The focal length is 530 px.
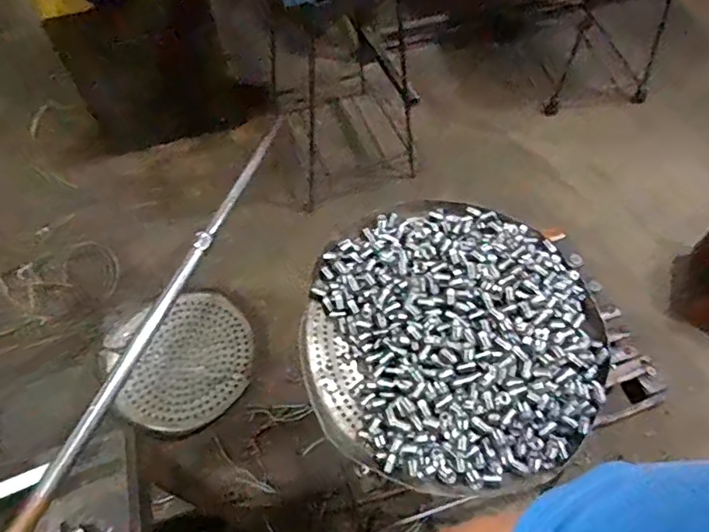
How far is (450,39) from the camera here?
5.539 ft

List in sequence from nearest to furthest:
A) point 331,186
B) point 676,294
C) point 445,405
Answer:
point 445,405, point 676,294, point 331,186

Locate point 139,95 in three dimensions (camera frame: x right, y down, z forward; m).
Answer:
(-0.656, -0.521, 1.600)

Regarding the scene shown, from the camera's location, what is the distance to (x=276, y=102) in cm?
178.2

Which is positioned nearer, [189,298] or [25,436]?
[25,436]

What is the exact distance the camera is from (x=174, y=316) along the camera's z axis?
1448 mm

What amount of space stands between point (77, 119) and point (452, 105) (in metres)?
1.188

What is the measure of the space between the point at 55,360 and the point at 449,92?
139.5 cm

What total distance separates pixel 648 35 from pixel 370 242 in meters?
1.774

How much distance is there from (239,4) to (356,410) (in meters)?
1.406

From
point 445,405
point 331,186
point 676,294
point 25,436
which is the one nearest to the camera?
point 445,405

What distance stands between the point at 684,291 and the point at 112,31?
68.10 inches

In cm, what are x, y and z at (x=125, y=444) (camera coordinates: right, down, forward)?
(-25.3, 19.7, 58.1)

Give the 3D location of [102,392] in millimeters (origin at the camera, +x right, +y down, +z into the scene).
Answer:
(-236, 118, 494)

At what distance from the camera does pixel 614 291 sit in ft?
4.926

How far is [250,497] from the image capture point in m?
1.221

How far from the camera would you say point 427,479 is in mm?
588

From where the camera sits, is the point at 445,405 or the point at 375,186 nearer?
the point at 445,405

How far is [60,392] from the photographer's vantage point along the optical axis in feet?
4.290

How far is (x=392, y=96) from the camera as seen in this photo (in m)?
1.862

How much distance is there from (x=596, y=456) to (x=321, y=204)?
3.482 feet

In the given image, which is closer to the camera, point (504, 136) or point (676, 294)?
point (676, 294)

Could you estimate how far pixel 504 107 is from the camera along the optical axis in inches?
68.28
